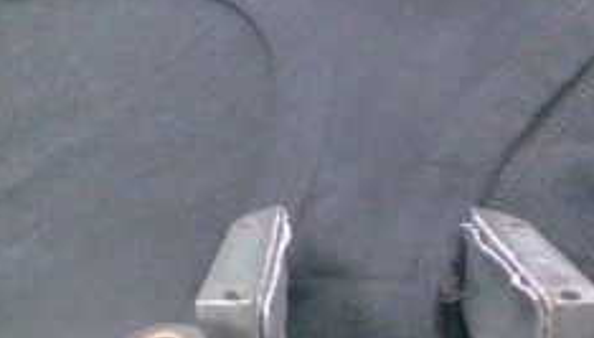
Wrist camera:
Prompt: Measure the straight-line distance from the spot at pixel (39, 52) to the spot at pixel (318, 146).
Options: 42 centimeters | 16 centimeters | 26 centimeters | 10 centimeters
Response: 10 centimeters

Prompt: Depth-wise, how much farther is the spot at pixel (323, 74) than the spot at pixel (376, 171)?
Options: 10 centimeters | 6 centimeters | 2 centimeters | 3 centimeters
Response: 3 centimeters

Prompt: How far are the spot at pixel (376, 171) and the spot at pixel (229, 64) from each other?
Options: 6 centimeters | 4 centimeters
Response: 6 centimeters

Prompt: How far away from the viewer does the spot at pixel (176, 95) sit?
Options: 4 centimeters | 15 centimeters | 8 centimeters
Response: 15 centimeters

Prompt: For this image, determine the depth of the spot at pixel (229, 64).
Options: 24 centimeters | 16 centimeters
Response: 16 centimeters

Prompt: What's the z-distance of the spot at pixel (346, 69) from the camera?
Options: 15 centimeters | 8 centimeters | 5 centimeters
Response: 15 centimeters

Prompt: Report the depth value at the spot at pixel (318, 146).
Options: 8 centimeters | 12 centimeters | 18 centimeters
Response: 12 centimeters

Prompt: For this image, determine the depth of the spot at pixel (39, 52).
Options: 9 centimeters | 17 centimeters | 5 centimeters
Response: 17 centimeters

